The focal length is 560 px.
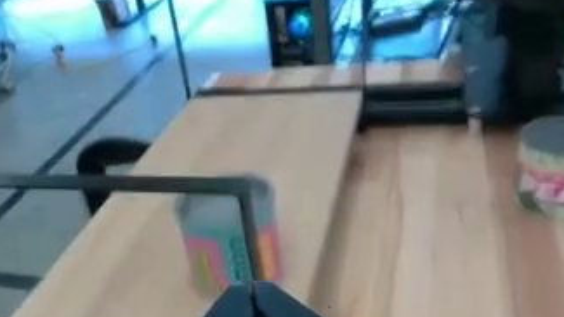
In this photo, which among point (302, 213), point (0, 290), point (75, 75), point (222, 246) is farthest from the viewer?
point (75, 75)

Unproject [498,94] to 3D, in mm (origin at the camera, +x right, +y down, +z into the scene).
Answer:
(210, -61, 600)

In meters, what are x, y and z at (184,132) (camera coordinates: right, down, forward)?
(-0.100, -0.026, 0.570)

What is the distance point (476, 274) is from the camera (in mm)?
416

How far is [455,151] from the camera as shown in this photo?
1.865 feet

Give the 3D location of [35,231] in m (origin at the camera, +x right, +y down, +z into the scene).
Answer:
(-0.894, 0.261, 1.923)

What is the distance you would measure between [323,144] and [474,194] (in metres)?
0.133

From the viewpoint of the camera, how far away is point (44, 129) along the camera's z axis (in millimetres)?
2650

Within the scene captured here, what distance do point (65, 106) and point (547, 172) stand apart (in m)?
2.781

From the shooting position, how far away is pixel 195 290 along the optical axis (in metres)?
0.363

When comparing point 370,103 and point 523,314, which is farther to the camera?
point 370,103

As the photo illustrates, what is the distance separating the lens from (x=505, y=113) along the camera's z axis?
1.896 ft

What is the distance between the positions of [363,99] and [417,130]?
0.215ft

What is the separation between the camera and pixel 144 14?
3.873 metres

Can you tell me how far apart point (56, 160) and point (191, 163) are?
2035 millimetres

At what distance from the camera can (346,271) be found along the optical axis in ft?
1.414

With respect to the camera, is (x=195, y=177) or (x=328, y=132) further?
(x=328, y=132)

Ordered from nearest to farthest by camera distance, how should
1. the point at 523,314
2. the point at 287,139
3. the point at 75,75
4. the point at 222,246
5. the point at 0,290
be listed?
the point at 222,246
the point at 523,314
the point at 287,139
the point at 0,290
the point at 75,75

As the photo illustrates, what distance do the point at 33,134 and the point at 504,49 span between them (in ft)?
8.068

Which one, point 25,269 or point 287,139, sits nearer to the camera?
point 287,139

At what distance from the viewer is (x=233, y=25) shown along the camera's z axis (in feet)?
11.219

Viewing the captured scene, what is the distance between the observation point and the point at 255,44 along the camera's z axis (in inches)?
121.49

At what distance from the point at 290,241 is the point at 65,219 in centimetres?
178.0
